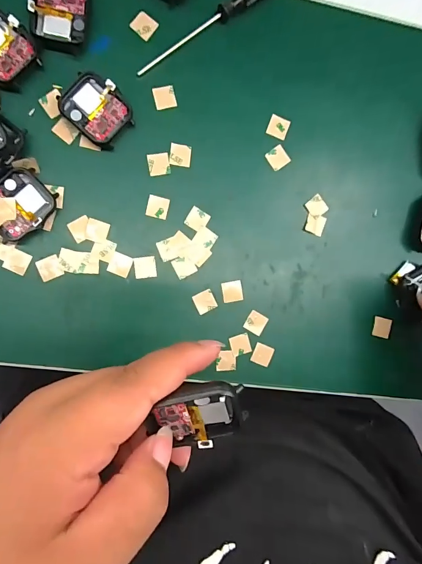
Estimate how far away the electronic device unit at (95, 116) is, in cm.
24.0
